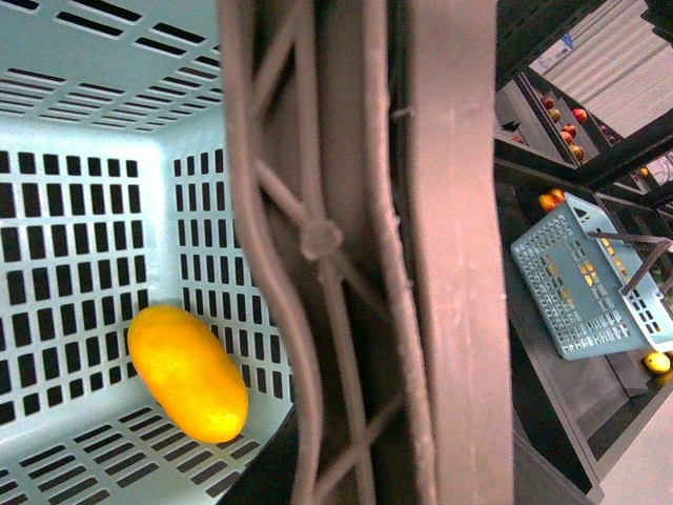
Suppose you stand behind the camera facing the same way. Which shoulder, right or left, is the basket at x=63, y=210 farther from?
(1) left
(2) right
2

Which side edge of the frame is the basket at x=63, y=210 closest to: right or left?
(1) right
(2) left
2

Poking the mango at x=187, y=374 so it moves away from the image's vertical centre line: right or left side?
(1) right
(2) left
1

